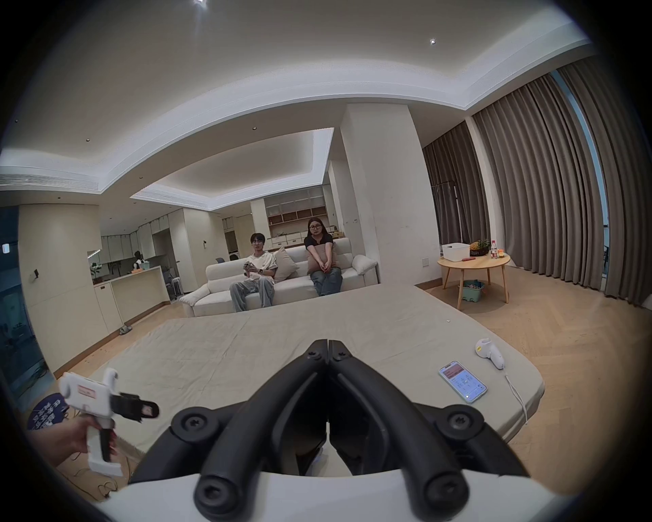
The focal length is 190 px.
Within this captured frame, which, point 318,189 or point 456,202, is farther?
point 318,189

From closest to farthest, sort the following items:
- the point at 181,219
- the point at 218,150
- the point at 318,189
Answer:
1. the point at 218,150
2. the point at 181,219
3. the point at 318,189

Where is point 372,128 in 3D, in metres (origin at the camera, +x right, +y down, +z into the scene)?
(0.529, -1.510, 1.821)

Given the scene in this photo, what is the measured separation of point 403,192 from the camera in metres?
1.959

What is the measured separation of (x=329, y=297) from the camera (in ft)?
4.198

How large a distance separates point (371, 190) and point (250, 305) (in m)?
1.896

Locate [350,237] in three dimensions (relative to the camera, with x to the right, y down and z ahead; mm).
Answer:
(534, -515, 4052)

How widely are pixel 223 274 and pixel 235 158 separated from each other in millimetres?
2235

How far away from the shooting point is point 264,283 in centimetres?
205.4

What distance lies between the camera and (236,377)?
57.0 centimetres

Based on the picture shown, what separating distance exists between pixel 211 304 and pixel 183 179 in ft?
9.817

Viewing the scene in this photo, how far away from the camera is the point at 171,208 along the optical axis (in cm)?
392.2

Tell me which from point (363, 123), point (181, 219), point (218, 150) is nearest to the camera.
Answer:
point (363, 123)

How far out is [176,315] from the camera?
111.95 inches

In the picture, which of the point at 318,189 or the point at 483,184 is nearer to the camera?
the point at 483,184

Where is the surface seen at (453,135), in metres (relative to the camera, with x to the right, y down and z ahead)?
(2.260, -2.220, 2.450)

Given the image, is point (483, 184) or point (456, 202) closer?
point (483, 184)

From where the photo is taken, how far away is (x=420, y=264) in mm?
2104

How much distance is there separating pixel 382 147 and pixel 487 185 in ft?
6.006

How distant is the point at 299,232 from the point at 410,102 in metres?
4.747

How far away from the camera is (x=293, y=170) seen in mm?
4716

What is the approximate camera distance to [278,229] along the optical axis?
5.928m

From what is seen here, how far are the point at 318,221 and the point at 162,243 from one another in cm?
548.2
